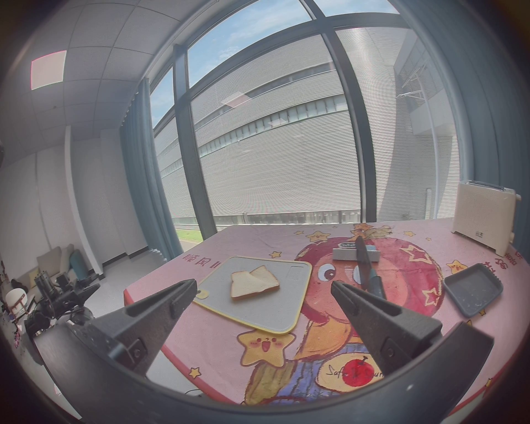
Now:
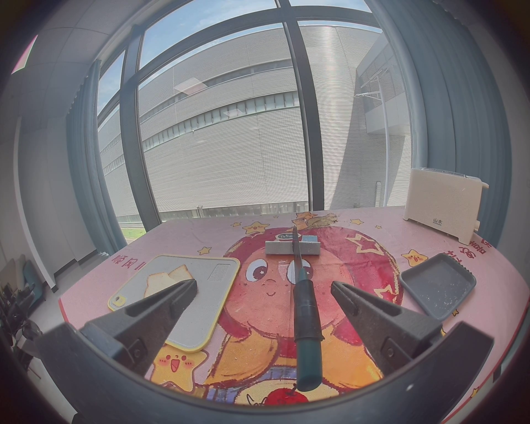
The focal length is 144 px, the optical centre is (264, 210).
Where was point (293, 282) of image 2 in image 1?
[359, 283]
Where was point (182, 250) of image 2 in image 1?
[253, 253]
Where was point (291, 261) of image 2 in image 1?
[356, 266]
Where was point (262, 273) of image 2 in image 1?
[331, 275]
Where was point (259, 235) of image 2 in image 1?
[323, 243]
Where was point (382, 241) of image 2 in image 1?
[431, 252]
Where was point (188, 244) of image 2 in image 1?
[258, 248]
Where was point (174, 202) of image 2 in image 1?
[229, 208]
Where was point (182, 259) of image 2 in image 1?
[256, 260]
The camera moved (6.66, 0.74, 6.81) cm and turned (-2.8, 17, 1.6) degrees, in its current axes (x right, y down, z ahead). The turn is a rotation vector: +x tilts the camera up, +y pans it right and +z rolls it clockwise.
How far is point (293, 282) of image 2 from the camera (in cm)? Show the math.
Match in image 1: (359, 283)
Lens distortion: too large to triangulate
Depth ≈ 22.5 cm
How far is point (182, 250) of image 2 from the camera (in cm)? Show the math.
Match in image 1: (253, 253)
Lens distortion: too large to triangulate
Depth ≈ 36.7 cm
